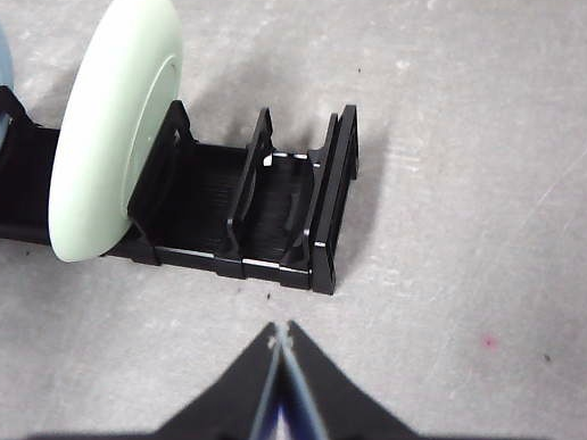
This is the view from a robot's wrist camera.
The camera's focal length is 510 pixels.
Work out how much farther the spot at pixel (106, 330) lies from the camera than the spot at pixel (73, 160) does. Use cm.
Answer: 12 centimeters
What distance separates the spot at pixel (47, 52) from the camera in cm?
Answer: 57 centimeters
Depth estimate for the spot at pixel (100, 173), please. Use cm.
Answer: 29 centimeters
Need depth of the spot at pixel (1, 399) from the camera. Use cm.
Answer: 38 centimeters
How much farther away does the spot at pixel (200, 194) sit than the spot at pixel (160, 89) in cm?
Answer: 10 centimeters
